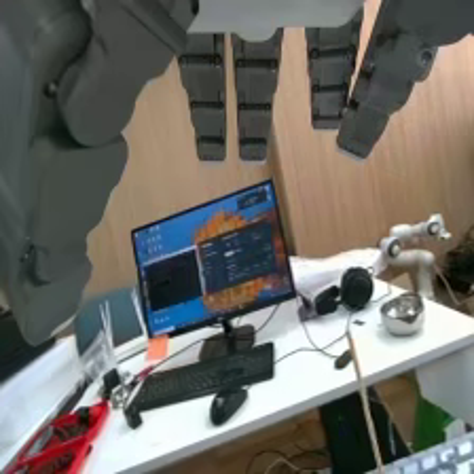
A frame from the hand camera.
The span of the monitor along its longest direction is 21 inches.
